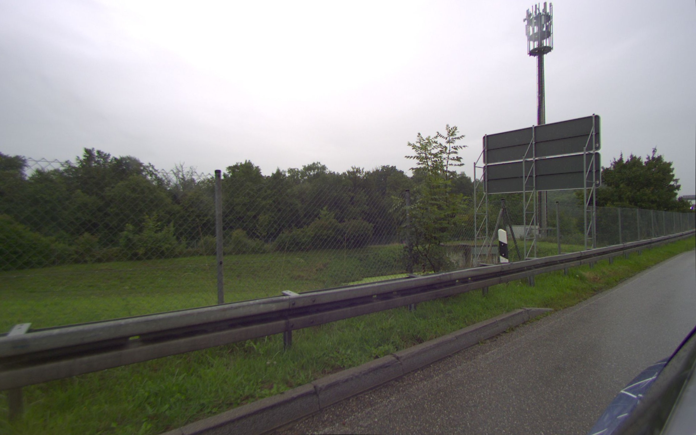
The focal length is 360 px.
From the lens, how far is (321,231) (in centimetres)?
5022

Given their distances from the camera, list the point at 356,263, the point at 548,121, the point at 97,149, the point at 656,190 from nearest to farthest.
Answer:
the point at 548,121
the point at 656,190
the point at 356,263
the point at 97,149

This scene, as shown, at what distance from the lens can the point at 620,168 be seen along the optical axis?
3084 centimetres

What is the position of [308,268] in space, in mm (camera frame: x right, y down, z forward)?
(-4290, 6560, 44394)

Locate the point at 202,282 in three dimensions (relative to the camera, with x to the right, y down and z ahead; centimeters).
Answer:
(-1419, 666, 3623)

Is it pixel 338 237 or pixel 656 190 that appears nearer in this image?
pixel 656 190

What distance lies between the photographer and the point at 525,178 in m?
15.1

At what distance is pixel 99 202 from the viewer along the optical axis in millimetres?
51309

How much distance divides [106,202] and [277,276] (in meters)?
31.7

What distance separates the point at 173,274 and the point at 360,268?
22.9m

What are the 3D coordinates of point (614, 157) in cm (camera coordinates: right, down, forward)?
(2353, -465, 3127)

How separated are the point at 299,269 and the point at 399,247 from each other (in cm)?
3952

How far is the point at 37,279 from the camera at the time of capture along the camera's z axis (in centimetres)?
3015

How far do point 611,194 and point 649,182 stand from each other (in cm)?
278

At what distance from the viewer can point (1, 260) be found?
1193 inches

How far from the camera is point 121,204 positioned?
51326 mm

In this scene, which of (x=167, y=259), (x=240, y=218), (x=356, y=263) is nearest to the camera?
(x=167, y=259)

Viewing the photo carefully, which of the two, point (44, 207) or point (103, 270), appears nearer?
point (103, 270)

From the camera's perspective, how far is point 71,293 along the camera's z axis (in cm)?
2885

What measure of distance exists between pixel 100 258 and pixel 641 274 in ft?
133

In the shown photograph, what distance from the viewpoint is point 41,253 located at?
32130mm

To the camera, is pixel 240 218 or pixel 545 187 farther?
pixel 240 218

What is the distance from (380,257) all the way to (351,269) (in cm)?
580
